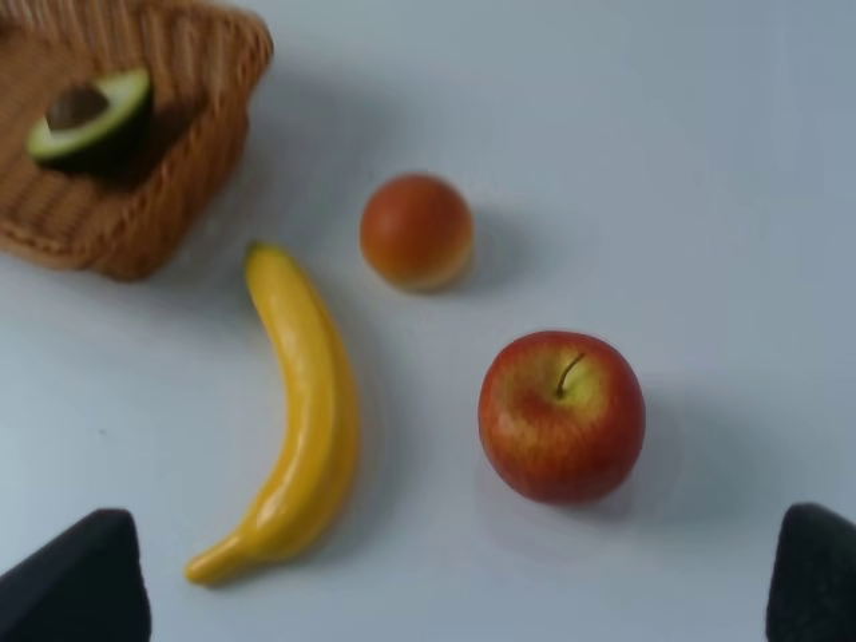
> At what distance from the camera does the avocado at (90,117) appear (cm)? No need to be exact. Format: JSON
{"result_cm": 47}
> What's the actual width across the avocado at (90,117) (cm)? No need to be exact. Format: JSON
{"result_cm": 5}
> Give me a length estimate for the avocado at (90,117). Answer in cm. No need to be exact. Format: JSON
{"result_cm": 7}
